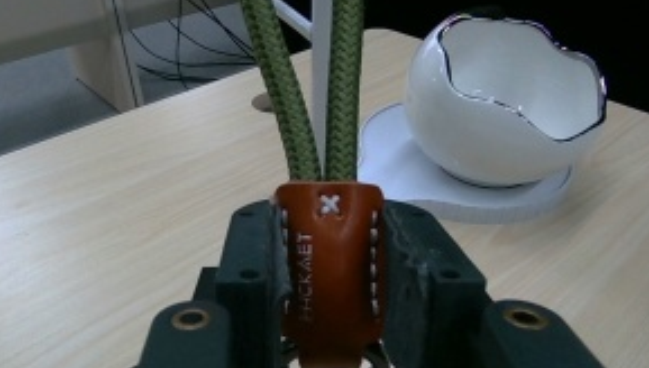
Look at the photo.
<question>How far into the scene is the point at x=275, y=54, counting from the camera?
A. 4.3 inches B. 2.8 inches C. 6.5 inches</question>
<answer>A</answer>
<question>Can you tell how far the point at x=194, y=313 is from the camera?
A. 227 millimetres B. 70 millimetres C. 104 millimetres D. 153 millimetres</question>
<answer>B</answer>
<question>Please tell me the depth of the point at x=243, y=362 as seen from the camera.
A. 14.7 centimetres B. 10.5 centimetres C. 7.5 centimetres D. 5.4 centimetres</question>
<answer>C</answer>
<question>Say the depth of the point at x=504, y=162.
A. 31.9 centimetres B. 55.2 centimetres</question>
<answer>A</answer>
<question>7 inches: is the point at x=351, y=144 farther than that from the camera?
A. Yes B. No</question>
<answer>B</answer>
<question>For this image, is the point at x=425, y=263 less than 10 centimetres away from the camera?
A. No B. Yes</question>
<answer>B</answer>
